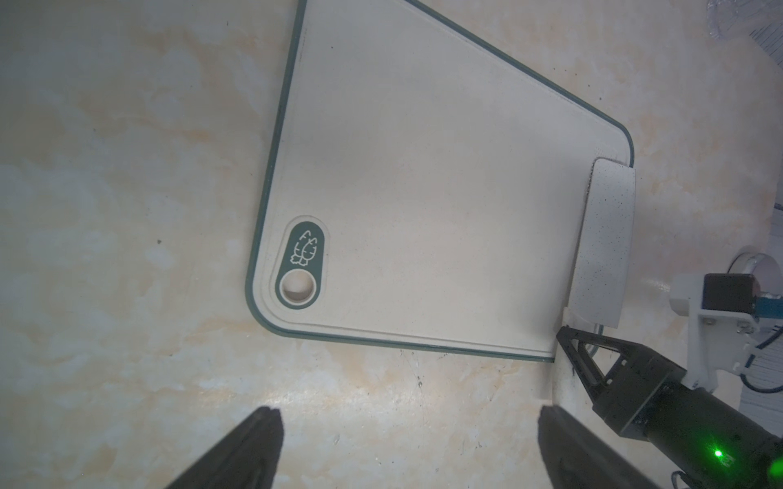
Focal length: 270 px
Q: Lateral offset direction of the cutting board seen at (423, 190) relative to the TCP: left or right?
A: Going by the photo, right.
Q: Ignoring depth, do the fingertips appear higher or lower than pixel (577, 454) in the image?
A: In the image, the fingertips appear higher than pixel (577, 454).
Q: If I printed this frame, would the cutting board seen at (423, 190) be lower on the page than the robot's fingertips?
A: No.
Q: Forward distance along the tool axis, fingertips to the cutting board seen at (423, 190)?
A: About 19cm along the axis.
